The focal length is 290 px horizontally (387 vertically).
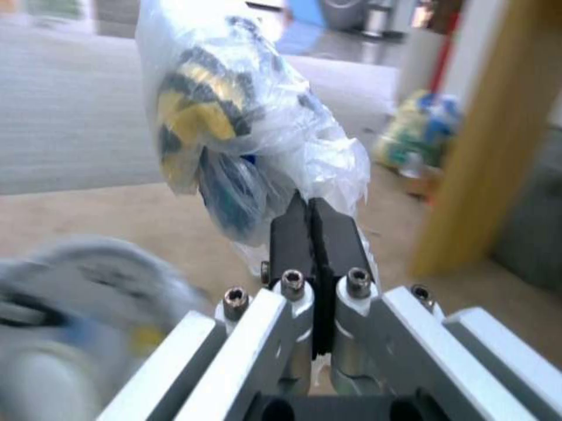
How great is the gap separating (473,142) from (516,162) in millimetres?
200

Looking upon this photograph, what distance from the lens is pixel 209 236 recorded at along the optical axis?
85.1 centimetres

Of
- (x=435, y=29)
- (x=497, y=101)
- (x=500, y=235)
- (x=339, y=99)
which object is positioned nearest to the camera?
(x=497, y=101)

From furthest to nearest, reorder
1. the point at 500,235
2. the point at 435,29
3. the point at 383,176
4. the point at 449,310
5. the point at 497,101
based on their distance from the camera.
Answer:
the point at 435,29
the point at 383,176
the point at 500,235
the point at 449,310
the point at 497,101

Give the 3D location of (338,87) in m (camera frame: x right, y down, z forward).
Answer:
(0.476, -0.786, 2.401)

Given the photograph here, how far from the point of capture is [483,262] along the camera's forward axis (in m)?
0.946

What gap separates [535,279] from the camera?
3.002ft

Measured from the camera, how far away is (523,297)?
2.783ft

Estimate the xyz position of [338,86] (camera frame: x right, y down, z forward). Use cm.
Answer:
(48.3, -80.1, 243.4)

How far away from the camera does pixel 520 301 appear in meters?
0.834

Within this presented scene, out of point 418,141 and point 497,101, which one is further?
point 418,141

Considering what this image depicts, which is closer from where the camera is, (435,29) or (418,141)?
(418,141)

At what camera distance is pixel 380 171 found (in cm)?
133.6

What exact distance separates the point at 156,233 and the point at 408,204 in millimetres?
940

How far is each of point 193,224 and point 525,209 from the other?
1.080 m

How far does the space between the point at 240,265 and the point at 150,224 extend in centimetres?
30.1

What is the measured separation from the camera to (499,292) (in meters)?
0.850

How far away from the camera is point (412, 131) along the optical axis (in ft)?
4.363

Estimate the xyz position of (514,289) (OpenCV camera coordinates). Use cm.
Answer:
(72.0, 18.1, 87.4)

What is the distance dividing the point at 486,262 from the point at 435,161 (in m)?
0.433

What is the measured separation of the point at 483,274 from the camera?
0.898m

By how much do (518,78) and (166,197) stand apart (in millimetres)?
981

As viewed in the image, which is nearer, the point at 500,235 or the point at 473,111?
the point at 473,111
